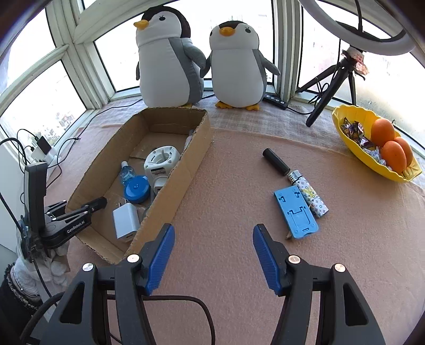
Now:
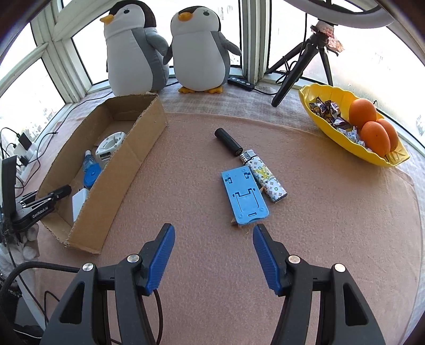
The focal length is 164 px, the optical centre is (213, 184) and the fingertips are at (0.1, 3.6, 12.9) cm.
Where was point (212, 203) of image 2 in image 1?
[267, 220]
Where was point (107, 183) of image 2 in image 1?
[164, 200]
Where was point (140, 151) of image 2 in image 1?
[192, 167]
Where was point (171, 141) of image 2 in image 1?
[219, 158]
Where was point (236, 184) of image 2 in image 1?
[289, 203]
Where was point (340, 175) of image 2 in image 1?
[366, 192]
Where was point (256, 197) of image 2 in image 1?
[307, 214]
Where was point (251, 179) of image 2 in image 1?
[301, 198]
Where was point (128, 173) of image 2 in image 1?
[182, 190]
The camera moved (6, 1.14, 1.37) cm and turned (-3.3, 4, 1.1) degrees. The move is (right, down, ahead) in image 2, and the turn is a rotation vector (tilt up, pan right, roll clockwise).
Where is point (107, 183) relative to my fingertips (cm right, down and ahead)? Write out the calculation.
Same point in image 1: (164, 200)
Lens distortion: too large to triangulate
Depth ≈ 17.1 cm
Right of the camera ≈ -13.0 cm
Down from the camera ≈ -0.1 cm
From the fingertips = (right, down, depth) - fingertips = (-13.0, -0.1, 17.1) - (0.1, 3.6, 12.9) = (-13.1, -3.7, 4.2) cm
Between the fingers? no
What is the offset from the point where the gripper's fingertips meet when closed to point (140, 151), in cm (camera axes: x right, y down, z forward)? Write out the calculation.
Same point in image 1: (192, 167)
Lens distortion: too large to triangulate
Depth ≈ 22.4 cm
Right of the camera ≈ -10.8 cm
Down from the camera ≈ -4.9 cm
From the fingertips = (right, down, depth) - fingertips = (-10.8, -4.9, 22.4) - (0.1, 3.6, 12.9) = (-10.9, -8.5, 9.5) cm
Between the fingers? no
